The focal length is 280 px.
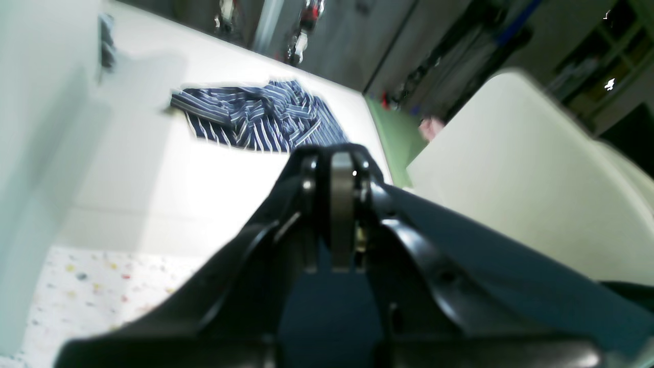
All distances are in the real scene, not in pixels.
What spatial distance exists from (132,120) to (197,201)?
11.09 inches

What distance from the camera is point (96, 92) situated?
687 millimetres

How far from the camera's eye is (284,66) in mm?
1167

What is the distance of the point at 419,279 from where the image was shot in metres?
0.063

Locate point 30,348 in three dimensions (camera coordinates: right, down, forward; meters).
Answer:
(-0.406, 0.218, 0.362)

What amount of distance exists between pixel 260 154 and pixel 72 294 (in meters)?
0.480

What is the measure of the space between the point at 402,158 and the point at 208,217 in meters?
0.719

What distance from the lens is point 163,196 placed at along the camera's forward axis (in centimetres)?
57.9

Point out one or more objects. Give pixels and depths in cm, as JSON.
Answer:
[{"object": "navy shirt", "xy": [260, 117], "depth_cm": 86.7}]

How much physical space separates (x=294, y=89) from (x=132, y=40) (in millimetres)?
534

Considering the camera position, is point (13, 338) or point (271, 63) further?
point (271, 63)

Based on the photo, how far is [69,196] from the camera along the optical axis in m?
0.504

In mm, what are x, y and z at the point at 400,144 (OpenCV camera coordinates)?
(270, -167, 1107)

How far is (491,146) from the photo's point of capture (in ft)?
2.442

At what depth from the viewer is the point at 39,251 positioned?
43.3cm

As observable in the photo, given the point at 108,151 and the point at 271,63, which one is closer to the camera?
the point at 108,151

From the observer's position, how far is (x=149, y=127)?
26.84 inches

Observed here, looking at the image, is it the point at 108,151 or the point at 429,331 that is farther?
the point at 108,151
